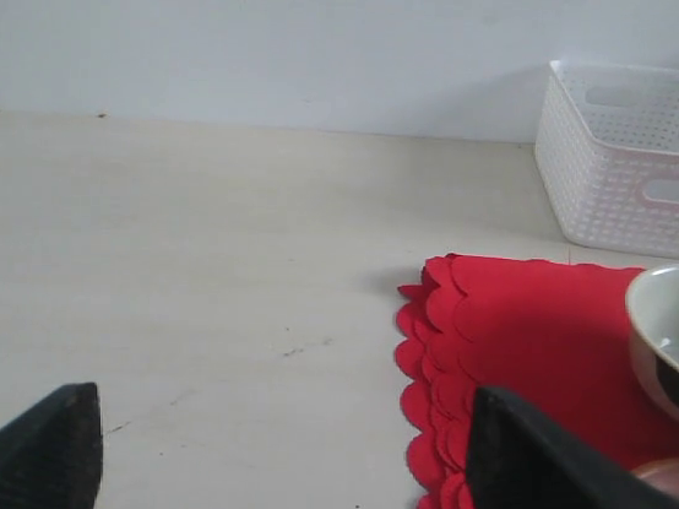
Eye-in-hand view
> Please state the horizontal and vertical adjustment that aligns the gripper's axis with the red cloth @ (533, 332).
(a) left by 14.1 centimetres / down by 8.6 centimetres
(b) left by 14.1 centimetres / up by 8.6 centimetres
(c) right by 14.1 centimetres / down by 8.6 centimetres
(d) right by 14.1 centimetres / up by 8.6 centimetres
c
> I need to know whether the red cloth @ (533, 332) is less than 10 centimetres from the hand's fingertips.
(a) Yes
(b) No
b
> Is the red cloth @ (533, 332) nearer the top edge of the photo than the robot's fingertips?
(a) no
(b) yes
b
